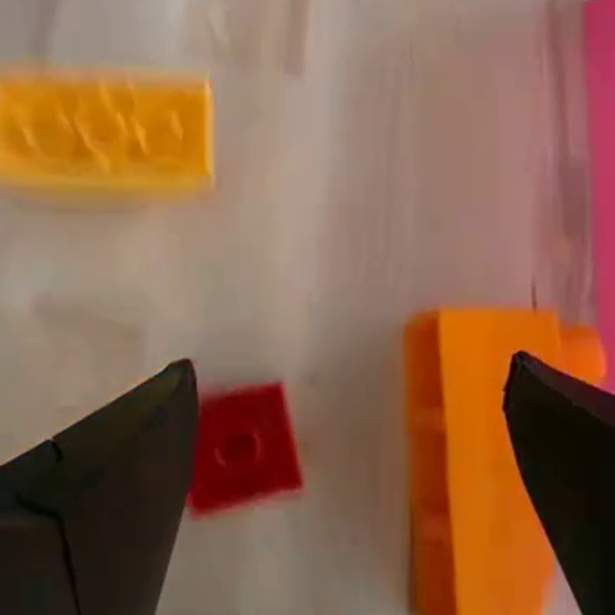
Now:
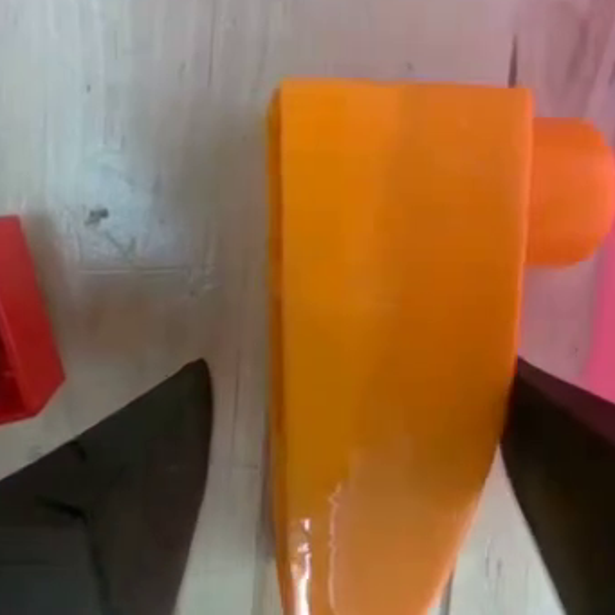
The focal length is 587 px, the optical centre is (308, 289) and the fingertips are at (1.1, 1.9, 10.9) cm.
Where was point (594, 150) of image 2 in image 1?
[590, 338]
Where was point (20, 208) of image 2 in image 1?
[277, 377]
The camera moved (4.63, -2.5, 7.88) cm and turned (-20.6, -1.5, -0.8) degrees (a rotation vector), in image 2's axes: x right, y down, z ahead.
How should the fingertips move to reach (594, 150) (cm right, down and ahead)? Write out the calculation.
Same point in image 1: (590, 338)
Lens distortion: small, but the shift is too small to rely on once the turn is undone
Depth by eye ≈ 9.4 cm
Right of the camera = (x - centre x) * depth / focal length = (594 - 308) * 9.4 / 587 = 4.6 cm
Down from the camera = (y - centre y) * depth / focal length = (150 - 289) * 9.4 / 587 = -2.2 cm
Offset = (right, down, depth) - fingertips = (4.6, -2.2, 9.4) - (1.1, 1.9, 10.9) = (3.5, -4.1, -1.5) cm
Would closing now pinch that exact spot? no
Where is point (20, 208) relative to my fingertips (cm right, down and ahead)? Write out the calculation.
Same point in image 1: (277, 377)
Lens distortion: small
Corrected for the turn = (277, 377) rotated by (20.6, 1.5, 0.8) degrees = (293, 163)
Parallax in x = 293 - 20 = 273 px
Pixels from centre = 293 - 308 = -15 px
Depth = (focal length * move right - pixels from centre * move ahead) / parallax = (587 * 4.63 - (-15) * 7.88) / 273 = (2717.81 - (-118.2)) / 273 = 2836.01 / 273 = 10.4 cm
Right of the camera = (x - centre x) * depth / focal length = (20 - 308) * 10.4 / 587 = -5.1 cm
Down from the camera = (y - centre y) * depth / focal length = (208 - 289) * 10.4 / 587 = -1.4 cm
Offset = (right, down, depth) - fingertips = (-5.1, -1.4, 10.4) - (1.1, 1.9, 10.9) = (-6.2, -3.3, -0.5) cm
Would closing now pinch that exact spot? no
